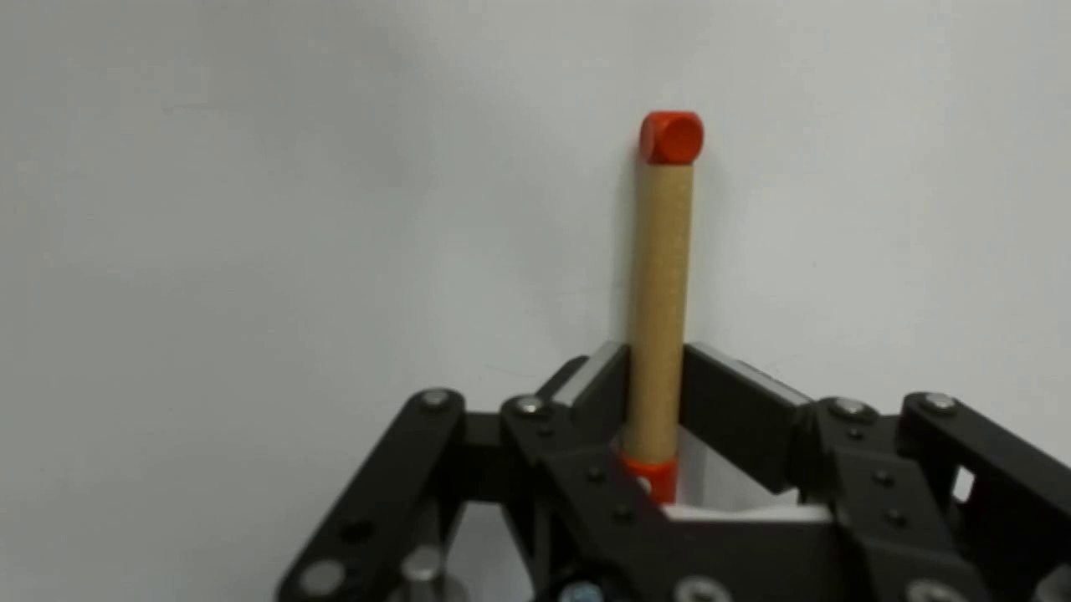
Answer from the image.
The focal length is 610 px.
is the pen thinner than 1.2 inches across
Answer: yes
Please tell me the depth of the pen as seen from the camera. No need to be exact. Reply in plain English.
Answer: The pen sits 6 inches from the camera.
